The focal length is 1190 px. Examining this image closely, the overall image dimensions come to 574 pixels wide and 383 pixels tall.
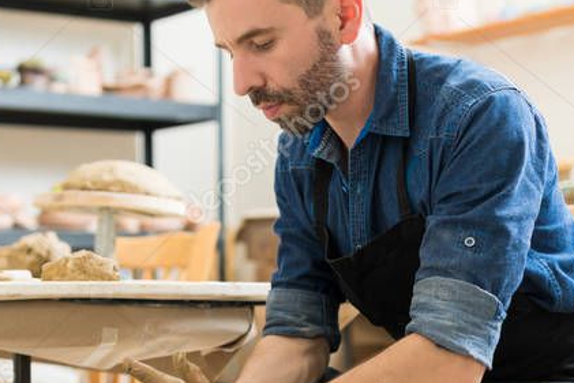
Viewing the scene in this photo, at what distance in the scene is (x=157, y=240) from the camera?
10.7 feet

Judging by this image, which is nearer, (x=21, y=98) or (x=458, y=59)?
(x=458, y=59)

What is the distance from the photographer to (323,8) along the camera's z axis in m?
1.52

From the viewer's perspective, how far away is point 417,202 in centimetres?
156

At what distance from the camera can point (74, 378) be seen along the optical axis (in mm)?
4414

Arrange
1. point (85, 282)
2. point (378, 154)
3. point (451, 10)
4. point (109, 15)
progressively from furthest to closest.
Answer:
point (109, 15) > point (451, 10) > point (85, 282) > point (378, 154)

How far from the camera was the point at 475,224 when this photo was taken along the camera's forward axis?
141 cm

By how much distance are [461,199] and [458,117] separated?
115 mm

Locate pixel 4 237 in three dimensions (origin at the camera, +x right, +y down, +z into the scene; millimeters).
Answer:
(-1040, 171, 4339)

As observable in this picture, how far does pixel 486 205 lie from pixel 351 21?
0.31 metres

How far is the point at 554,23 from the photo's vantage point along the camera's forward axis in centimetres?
409

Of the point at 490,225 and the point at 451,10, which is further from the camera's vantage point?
the point at 451,10

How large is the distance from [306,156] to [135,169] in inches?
32.9

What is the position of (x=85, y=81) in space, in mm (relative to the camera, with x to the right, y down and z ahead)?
(-791, -433, 4646)

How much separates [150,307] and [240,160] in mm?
3504

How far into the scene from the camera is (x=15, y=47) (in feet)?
16.2

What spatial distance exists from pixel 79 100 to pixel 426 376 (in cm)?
339

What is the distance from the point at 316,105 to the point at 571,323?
430 millimetres

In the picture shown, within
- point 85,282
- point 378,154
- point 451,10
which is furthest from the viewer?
point 451,10

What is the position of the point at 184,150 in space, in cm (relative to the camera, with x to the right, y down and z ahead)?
(-46, -18, 538)

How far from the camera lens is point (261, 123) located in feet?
17.6

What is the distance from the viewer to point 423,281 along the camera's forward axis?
1.41 metres

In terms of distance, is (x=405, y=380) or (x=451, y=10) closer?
(x=405, y=380)
